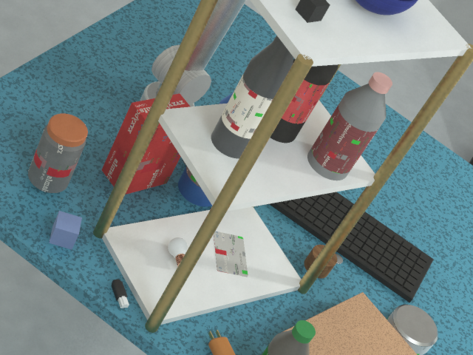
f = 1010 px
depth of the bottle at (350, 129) About 1.39m.
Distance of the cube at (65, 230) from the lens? About 1.50m.
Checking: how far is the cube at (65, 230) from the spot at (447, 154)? About 0.95m.
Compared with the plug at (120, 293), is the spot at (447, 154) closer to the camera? No.
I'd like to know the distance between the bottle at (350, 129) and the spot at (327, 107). About 0.69m.
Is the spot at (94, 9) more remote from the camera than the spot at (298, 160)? Yes.
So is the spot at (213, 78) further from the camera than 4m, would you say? No.
